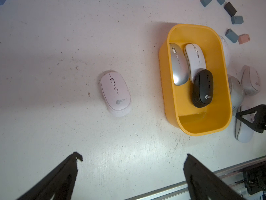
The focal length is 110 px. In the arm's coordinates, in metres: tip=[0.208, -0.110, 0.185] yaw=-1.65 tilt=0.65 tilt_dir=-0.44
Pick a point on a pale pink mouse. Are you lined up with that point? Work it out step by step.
Pale pink mouse: pixel (115, 93)
Where the gripper would land if it went straight down: (111, 131)
Error right in the image ≈ 0.006 m
Error up in the image ≈ 0.080 m
Image right, in the arm's axes = (cos(yaw), sin(yaw)) = (cos(-1.65), sin(-1.65)) = (-0.079, -0.997)
Image up, in the arm's axes = (-sin(yaw), cos(yaw)) = (0.997, -0.079)
Move = error right × image right + error up × image up = 0.006 × (-0.079, -0.997) + 0.080 × (0.997, -0.079) = (0.079, -0.012) m
Goal = tip + move = (0.208, -0.110) + (0.079, -0.012) = (0.287, -0.122) m
Length of the move = √(0.079² + (-0.012)²) = 0.080 m
Lined up (within 0.02 m)? 0.080 ≥ 0.02, so no
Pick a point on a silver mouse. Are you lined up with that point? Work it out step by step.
Silver mouse: pixel (178, 66)
Where the gripper would land if it went straight down: (111, 131)
Error right in the image ≈ 0.168 m
Error up in the image ≈ 0.152 m
Image right, in the arm's axes = (cos(yaw), sin(yaw)) = (cos(-1.65), sin(-1.65)) = (-0.079, -0.997)
Image up, in the arm's axes = (-sin(yaw), cos(yaw)) = (0.997, -0.079)
Move = error right × image right + error up × image up = 0.168 × (-0.079, -0.997) + 0.152 × (0.997, -0.079) = (0.138, -0.180) m
Goal = tip + move = (0.208, -0.110) + (0.138, -0.180) = (0.346, -0.290) m
Length of the move = √(0.138² + (-0.180)²) = 0.227 m
Lined up (within 0.02 m)? 0.227 ≥ 0.02, so no
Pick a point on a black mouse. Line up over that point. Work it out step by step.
Black mouse: pixel (202, 88)
Where the gripper would land if it went straight down: (111, 131)
Error right in the image ≈ 0.233 m
Error up in the image ≈ 0.099 m
Image right, in the arm's axes = (cos(yaw), sin(yaw)) = (cos(-1.65), sin(-1.65)) = (-0.079, -0.997)
Image up, in the arm's axes = (-sin(yaw), cos(yaw)) = (0.997, -0.079)
Move = error right × image right + error up × image up = 0.233 × (-0.079, -0.997) + 0.099 × (0.997, -0.079) = (0.080, -0.240) m
Goal = tip + move = (0.208, -0.110) + (0.080, -0.240) = (0.288, -0.350) m
Length of the move = √(0.080² + (-0.240)²) = 0.253 m
Lined up before moving (within 0.02 m)? 0.253 ≥ 0.02, so no
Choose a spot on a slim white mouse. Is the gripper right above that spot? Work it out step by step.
Slim white mouse: pixel (195, 60)
Where the gripper would land if it went straight down: (111, 131)
Error right in the image ≈ 0.221 m
Error up in the image ≈ 0.172 m
Image right, in the arm's axes = (cos(yaw), sin(yaw)) = (cos(-1.65), sin(-1.65)) = (-0.079, -0.997)
Image up, in the arm's axes = (-sin(yaw), cos(yaw)) = (0.997, -0.079)
Move = error right × image right + error up × image up = 0.221 × (-0.079, -0.997) + 0.172 × (0.997, -0.079) = (0.154, -0.234) m
Goal = tip + move = (0.208, -0.110) + (0.154, -0.234) = (0.362, -0.344) m
Length of the move = √(0.154² + (-0.234)²) = 0.280 m
Lined up (within 0.02 m)? 0.280 ≥ 0.02, so no
